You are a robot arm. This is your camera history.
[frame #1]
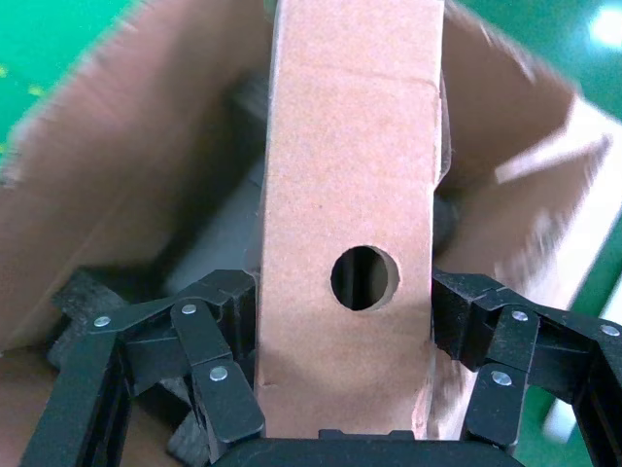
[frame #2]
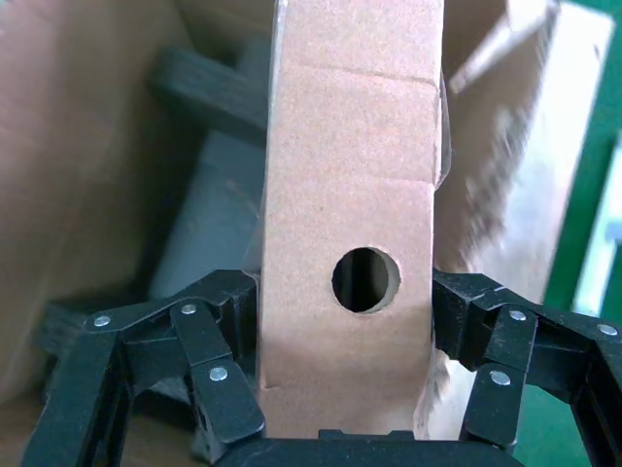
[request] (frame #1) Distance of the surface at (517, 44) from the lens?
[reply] 49.0 cm
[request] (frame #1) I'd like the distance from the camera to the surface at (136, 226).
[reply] 46.2 cm
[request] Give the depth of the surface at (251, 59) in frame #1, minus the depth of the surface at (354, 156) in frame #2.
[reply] 29.4 cm
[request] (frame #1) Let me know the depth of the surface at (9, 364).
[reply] 41.3 cm
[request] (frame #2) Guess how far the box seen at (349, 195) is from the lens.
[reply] 12.3 cm
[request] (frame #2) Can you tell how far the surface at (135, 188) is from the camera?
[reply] 45.1 cm
